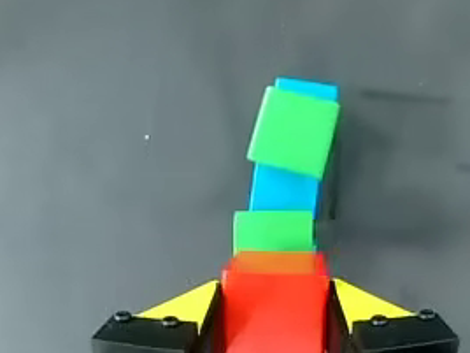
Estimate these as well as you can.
1. Tell me the width of the green cube at (295, 129) in the real world.
1.1 inches.
